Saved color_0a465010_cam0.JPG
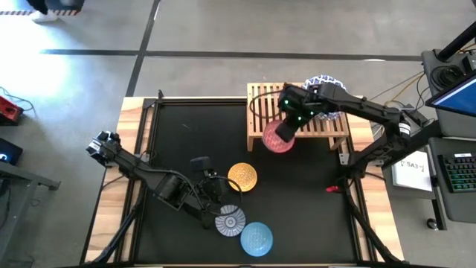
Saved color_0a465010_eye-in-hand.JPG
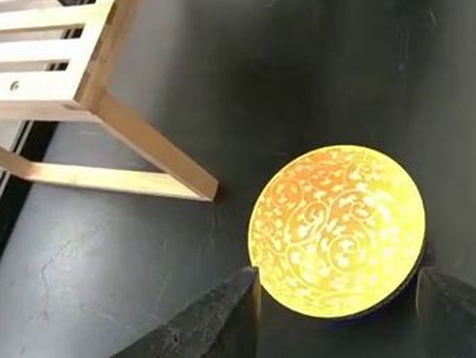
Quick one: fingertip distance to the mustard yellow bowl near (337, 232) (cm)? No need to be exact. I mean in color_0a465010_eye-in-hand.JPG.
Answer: Roughly 24 cm.
